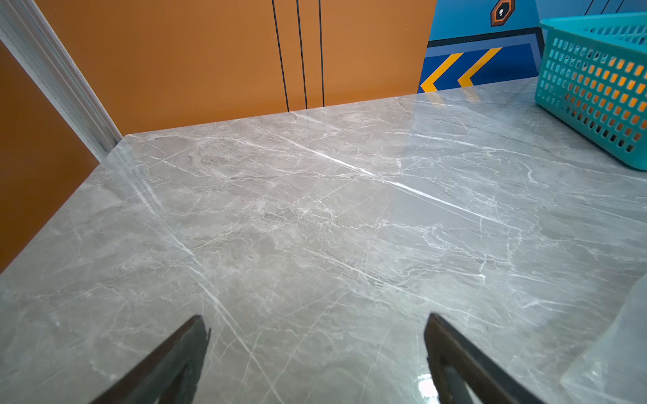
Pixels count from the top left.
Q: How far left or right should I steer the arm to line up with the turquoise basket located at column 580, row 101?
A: Maybe 13.5 inches to the right.
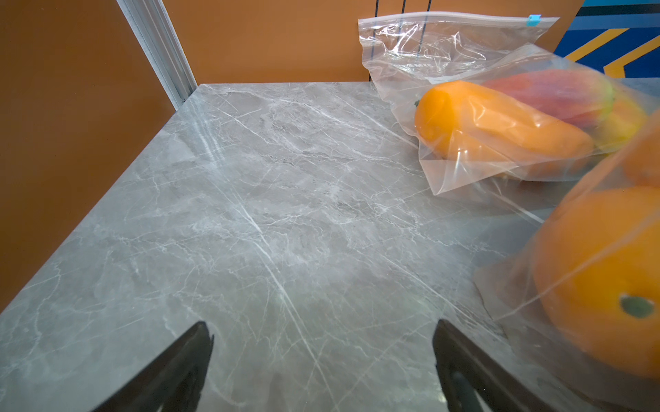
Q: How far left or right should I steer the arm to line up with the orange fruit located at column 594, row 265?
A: Maybe 4.4 inches to the right.
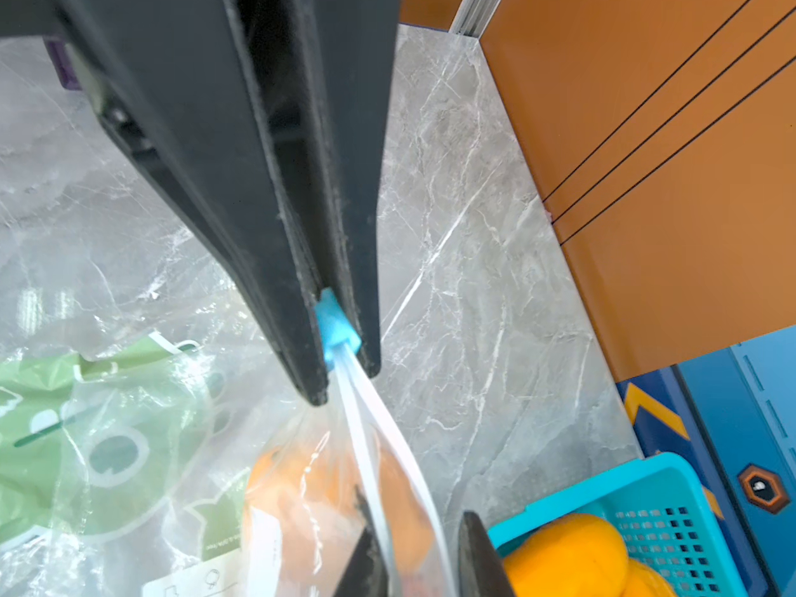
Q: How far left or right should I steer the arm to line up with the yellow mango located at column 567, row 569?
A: Maybe 4.8 inches to the right.
